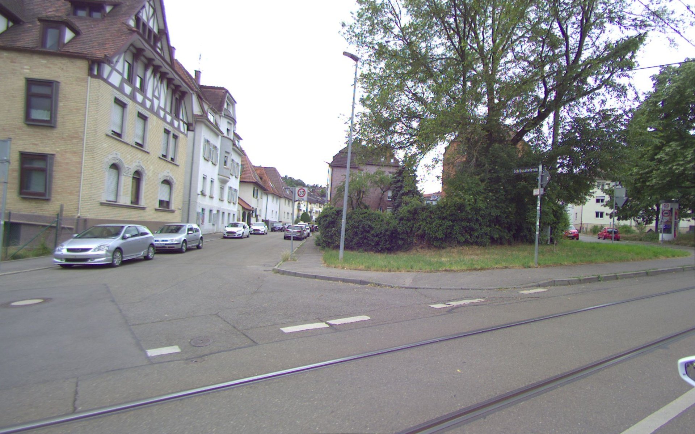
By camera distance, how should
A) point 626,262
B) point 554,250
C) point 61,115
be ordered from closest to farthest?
point 626,262
point 554,250
point 61,115

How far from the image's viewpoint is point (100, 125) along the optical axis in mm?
16787

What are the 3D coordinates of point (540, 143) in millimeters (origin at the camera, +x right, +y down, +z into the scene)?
(9571, -3711, 17918)

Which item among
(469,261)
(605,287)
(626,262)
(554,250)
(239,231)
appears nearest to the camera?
(605,287)

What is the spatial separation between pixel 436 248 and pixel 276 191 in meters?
60.0

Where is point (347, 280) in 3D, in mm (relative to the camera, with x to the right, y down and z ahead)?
(-66, 1532, 9353)

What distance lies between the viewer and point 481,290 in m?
7.94

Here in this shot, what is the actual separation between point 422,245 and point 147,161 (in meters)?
16.9

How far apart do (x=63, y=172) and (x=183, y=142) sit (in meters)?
11.0

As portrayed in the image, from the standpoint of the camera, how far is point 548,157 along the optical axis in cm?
1736

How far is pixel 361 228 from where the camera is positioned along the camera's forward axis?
62.4 ft

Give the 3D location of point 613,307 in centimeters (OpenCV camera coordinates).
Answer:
(485, 156, 656)

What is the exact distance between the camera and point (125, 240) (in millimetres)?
12681

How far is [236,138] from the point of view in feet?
138

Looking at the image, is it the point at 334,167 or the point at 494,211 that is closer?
the point at 494,211

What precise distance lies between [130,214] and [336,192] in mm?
38111

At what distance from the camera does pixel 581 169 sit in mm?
15603

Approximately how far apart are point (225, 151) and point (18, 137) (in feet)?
68.4

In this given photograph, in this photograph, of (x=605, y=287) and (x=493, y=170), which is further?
(x=493, y=170)

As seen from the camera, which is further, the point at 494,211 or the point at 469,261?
the point at 494,211

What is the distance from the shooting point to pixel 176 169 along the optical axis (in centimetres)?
2570

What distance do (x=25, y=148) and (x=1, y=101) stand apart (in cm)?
222

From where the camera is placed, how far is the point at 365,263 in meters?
11.5
